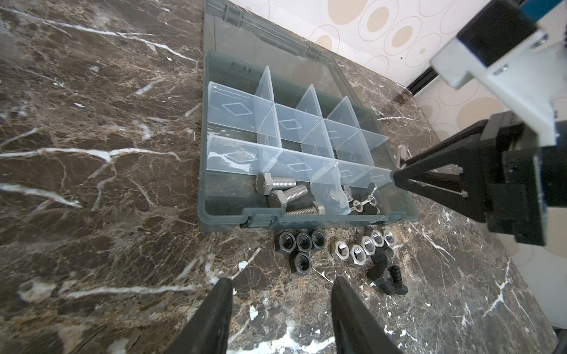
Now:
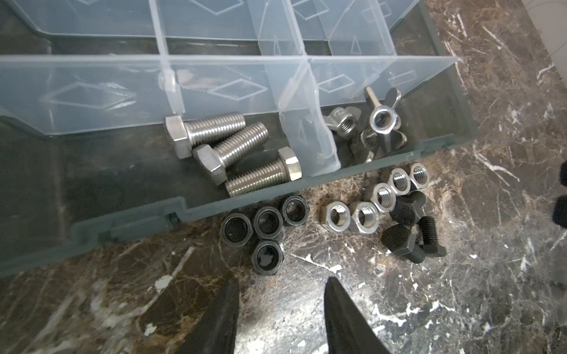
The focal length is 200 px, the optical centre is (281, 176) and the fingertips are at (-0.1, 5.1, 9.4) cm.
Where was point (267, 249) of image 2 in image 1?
[303, 257]
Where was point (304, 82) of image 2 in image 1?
[331, 170]
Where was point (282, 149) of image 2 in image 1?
[314, 201]
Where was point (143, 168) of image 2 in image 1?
[239, 196]
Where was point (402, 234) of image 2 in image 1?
[379, 269]
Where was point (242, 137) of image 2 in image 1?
[295, 190]
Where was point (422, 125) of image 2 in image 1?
[389, 207]
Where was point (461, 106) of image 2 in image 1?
[409, 199]
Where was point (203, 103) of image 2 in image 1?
[278, 169]
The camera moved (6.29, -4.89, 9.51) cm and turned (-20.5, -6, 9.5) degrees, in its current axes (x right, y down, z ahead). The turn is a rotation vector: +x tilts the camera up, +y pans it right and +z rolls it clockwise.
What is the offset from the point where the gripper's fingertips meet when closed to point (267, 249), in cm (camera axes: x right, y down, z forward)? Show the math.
In image 1: (303, 257)
Lens distortion: small
With the camera's turn undone = (303, 257) rotated by (20.5, 6, -9.5) degrees = (329, 176)
Parallax in y = 176 − 249 = -73 px
Pixels from centre = 176 − 176 = 0 px
Depth = (focal length × move down − pixels from centre × move ahead) / parallax = (200 × (-4.89) − 0 × 9.51) / (-73) = (-978 − 0) / (-73) = -978 / (-73) = 13.4 cm
Right of the camera ≈ -1.0 cm
Down from the camera ≈ 4.6 cm
Offset = (right, down, depth) − fingertips = (-1.0, 4.6, 13.4) − (-0.1, 5.1, 9.4) = (-0.9, -0.5, 4.0) cm
Between the fingers? no
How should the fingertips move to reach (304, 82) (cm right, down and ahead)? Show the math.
In image 1: (331, 170)
Lens distortion: small
With the camera's turn undone = (331, 170) rotated by (20.5, 6, -9.5) degrees = (351, 81)
Parallax in x = 351 − 304 = 47 px
Pixels from centre = 351 − 281 = 70 px
Depth = (focal length × move right − pixels from centre × move ahead) / parallax = (200 × 6.29 − 70 × 9.51) / 47 = (1258 − 665.7) / 47 = 592.3 / 47 = 12.6 cm
Right of the camera ≈ 1.4 cm
Down from the camera ≈ -5.5 cm
Offset = (right, down, depth) − fingertips = (1.4, -5.5, 12.6) − (-0.1, 5.1, 9.4) = (1.5, -10.6, 3.2) cm
Between the fingers? no
